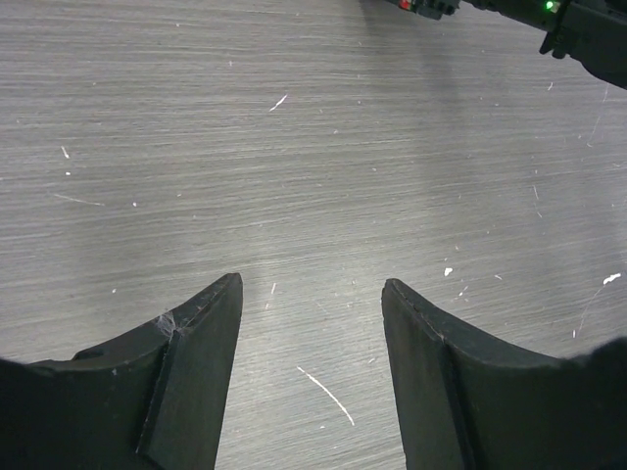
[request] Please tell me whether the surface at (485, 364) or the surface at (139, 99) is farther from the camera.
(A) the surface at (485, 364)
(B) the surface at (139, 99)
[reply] (B) the surface at (139, 99)
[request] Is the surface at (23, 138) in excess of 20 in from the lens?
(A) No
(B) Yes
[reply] (A) No
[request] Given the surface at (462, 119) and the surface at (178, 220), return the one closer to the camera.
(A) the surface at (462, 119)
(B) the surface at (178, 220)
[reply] (B) the surface at (178, 220)
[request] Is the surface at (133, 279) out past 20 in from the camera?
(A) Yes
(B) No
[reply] (B) No
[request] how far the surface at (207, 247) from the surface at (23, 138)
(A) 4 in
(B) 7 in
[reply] (B) 7 in
